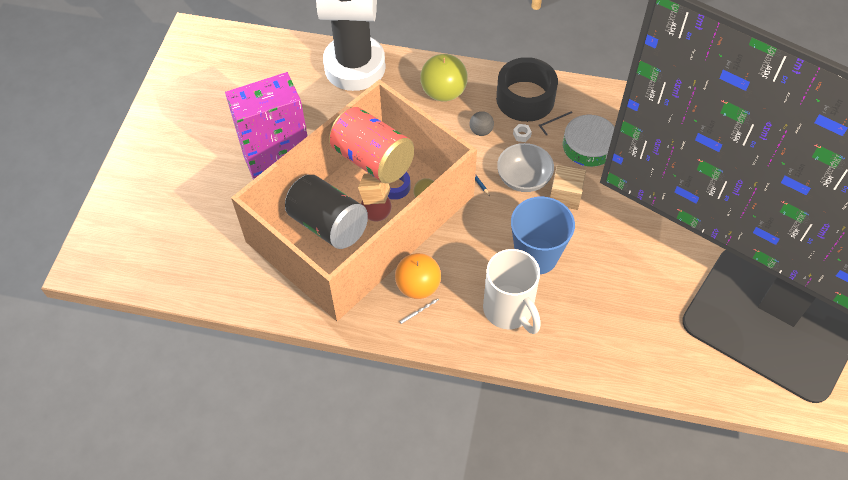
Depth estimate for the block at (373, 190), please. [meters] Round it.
About 1.3 m.
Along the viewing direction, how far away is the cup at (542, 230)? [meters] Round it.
About 1.4 m.
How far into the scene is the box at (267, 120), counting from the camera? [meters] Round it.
About 1.3 m.
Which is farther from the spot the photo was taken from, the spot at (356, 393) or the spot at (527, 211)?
The spot at (356, 393).
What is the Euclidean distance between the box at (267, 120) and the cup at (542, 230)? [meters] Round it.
About 0.4 m.
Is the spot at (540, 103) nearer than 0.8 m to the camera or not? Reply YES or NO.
NO.
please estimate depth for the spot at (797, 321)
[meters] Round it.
About 1.3 m.
